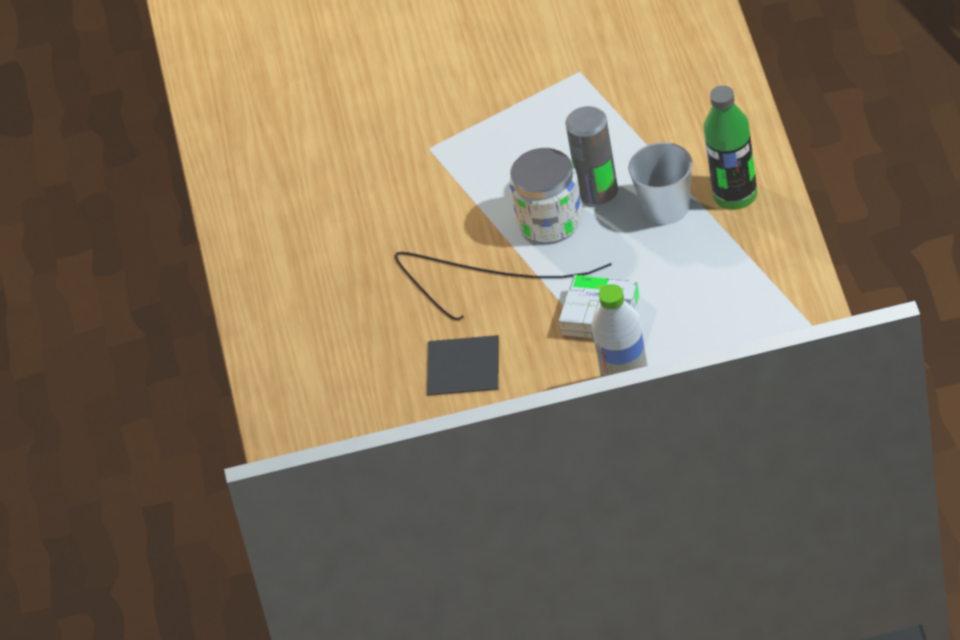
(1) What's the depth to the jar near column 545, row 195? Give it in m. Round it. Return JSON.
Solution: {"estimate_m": 5.4}
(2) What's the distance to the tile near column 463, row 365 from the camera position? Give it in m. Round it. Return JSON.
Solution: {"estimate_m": 5.3}
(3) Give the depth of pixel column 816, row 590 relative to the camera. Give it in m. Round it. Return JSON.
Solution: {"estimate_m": 5.1}
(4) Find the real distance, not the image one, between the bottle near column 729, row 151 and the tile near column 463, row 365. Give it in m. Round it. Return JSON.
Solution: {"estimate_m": 0.4}
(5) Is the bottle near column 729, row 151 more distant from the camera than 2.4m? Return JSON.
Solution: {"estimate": true}
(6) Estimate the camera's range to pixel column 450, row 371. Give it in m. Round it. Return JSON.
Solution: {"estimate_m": 5.3}
